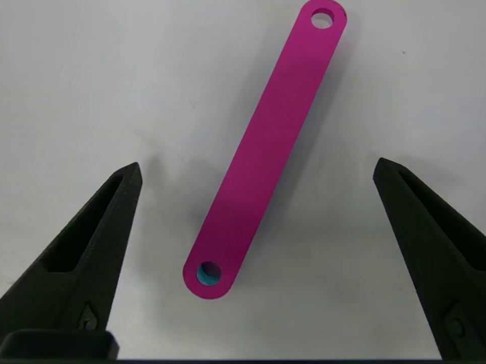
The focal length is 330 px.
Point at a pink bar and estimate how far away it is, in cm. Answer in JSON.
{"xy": [242, 200], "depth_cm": 12.8}
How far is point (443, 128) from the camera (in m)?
0.141
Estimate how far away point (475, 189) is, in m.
0.136
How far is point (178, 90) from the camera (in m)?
0.150
